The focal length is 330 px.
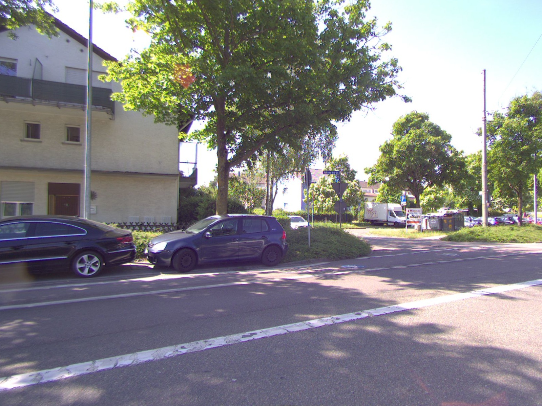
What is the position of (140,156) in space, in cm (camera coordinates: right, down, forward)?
(-675, -231, 1771)

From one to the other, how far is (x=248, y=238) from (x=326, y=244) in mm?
3406

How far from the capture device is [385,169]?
2712 centimetres

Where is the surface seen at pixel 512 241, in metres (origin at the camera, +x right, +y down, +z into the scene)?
(12.69, 1.94, 16.78)

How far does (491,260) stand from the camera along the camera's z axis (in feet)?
31.9

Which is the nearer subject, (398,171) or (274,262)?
(274,262)

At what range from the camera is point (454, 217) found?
2976 cm

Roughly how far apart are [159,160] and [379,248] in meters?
12.0

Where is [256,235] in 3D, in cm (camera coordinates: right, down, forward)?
(-41, 94, 985)

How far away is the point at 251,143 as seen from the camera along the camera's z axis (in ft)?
40.9

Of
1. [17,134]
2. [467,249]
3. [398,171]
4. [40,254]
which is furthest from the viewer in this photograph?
[398,171]

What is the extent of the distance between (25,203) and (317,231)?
13779mm

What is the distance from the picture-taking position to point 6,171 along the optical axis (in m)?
15.9

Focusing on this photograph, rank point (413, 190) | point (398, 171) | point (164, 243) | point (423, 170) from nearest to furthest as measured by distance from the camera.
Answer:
point (164, 243), point (398, 171), point (413, 190), point (423, 170)

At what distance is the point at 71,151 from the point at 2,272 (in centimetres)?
1066

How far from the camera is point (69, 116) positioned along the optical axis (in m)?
16.7

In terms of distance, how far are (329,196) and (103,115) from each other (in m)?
30.2

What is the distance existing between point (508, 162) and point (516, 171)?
1.13 meters

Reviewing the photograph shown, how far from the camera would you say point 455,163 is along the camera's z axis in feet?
94.3

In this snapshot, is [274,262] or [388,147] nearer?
[274,262]

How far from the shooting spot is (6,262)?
24.1 ft

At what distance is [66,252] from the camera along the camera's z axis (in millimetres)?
7921

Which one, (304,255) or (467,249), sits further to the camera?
(467,249)
